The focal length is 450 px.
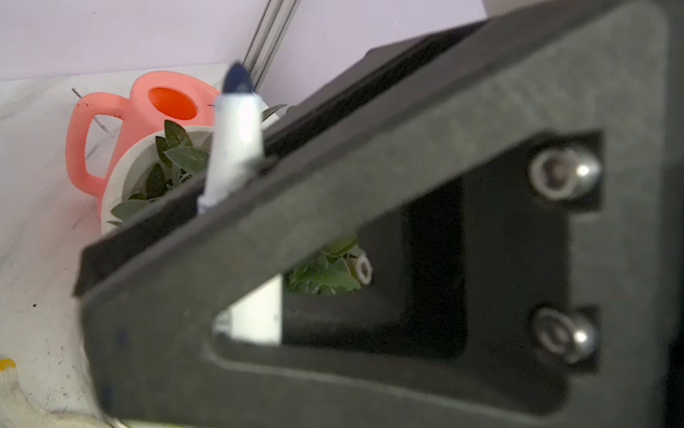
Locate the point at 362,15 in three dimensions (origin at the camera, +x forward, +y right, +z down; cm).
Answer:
(62.0, 2.2, -24.8)

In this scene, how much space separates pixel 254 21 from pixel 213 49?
3.14 inches

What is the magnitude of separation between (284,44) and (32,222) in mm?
477

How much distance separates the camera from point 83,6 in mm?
417

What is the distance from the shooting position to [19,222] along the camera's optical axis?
31.5cm

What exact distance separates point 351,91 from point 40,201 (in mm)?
358

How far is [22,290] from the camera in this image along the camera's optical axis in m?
0.286

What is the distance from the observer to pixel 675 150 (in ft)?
0.207

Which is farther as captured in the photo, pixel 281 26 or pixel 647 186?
pixel 281 26

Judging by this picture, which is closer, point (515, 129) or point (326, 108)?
point (515, 129)

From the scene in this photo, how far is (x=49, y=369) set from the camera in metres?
0.267

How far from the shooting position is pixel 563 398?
0.228 feet

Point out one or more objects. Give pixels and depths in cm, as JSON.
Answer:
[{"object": "held pen", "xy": [237, 145], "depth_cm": 6.1}]

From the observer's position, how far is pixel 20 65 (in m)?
0.400

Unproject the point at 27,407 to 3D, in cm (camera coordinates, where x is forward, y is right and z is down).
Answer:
(23.7, -18.3, 10.7)

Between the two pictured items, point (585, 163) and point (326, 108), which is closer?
point (585, 163)

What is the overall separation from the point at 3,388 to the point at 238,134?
0.899 ft

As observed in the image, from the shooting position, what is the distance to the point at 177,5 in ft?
1.704
